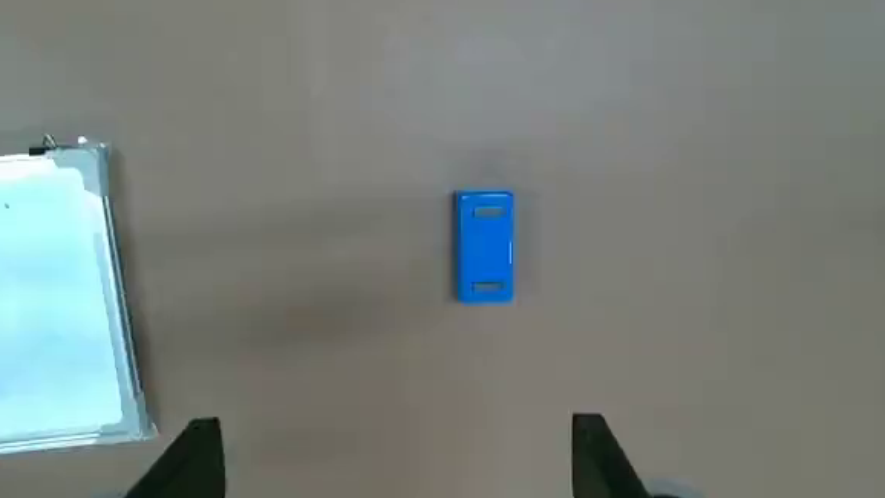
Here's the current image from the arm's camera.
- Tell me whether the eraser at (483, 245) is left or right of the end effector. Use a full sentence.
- From the hand's current position, the eraser at (483, 245) is to the right.
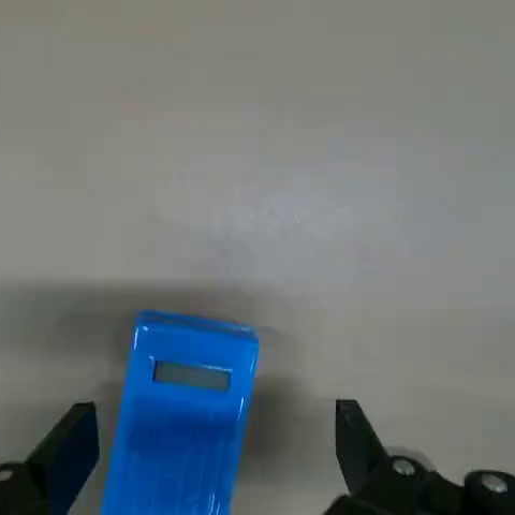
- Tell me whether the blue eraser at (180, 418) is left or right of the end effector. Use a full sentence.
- From the hand's current position, the blue eraser at (180, 418) is to the left.
